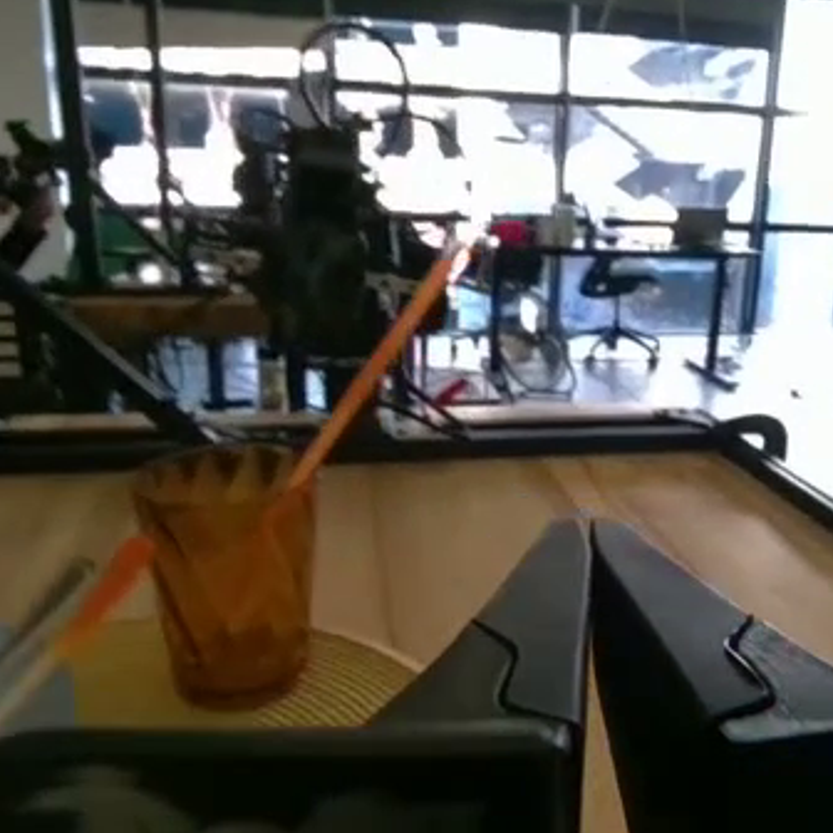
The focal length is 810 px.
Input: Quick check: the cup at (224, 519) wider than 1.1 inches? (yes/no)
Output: Yes
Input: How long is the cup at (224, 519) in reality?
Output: 5.1 inches
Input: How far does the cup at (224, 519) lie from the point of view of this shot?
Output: 13.8 inches
